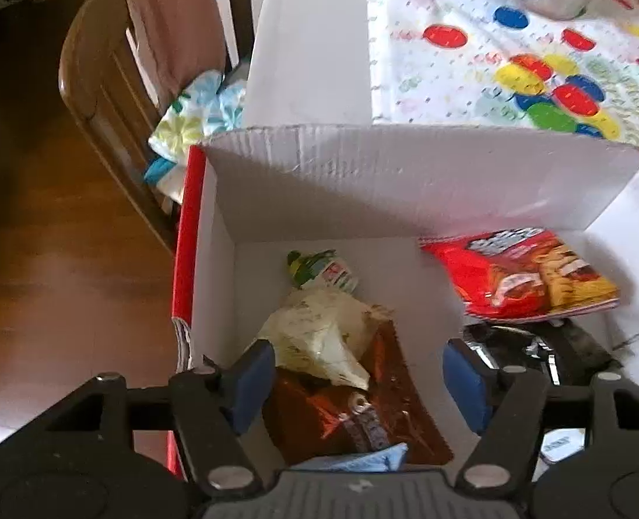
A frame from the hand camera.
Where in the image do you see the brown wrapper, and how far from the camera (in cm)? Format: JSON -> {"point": [365, 410], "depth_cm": 20}
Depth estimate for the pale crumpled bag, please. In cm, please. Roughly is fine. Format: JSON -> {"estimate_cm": 22}
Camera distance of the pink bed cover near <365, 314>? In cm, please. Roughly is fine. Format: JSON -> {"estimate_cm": null}
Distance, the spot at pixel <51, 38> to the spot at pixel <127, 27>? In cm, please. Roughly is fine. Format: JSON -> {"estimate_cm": 169}
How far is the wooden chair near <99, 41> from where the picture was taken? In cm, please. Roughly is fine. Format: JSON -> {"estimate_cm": 43}
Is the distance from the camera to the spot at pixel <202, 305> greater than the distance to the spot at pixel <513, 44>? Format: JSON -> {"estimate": false}
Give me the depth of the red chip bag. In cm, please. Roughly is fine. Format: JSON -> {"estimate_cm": 22}
